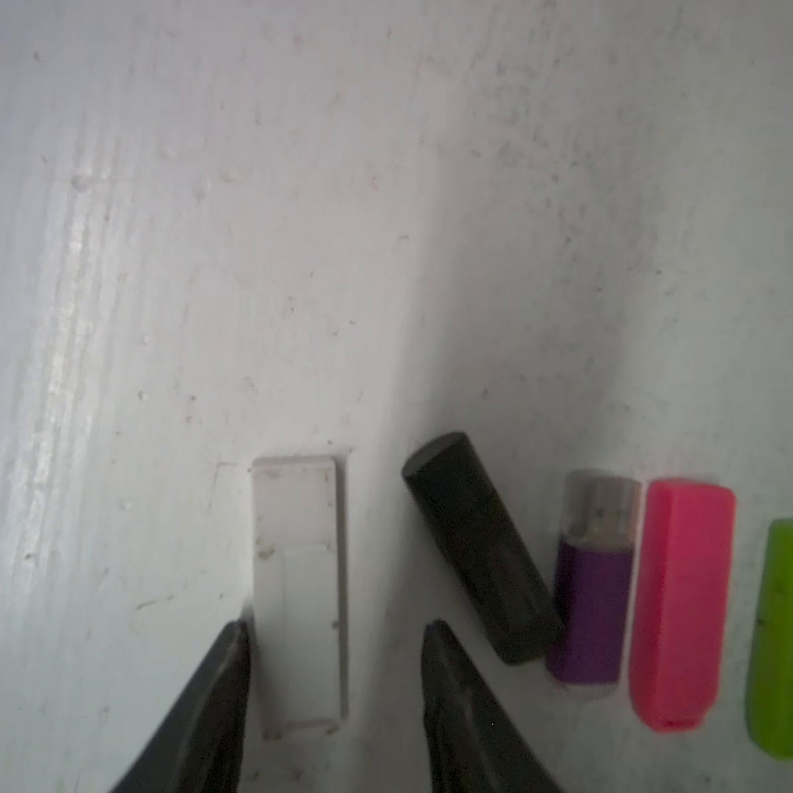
The left-right offset of the purple USB drive @ (601,499) with respect to the end effector is 6 centimetres to the right.
Depth-wise, along the approach, the pink USB drive @ (690,516) lies in front of the fingers by 2 centimetres.
To be in line with the pink USB drive @ (690,516), the fingertips should slide 8 centimetres to the right.
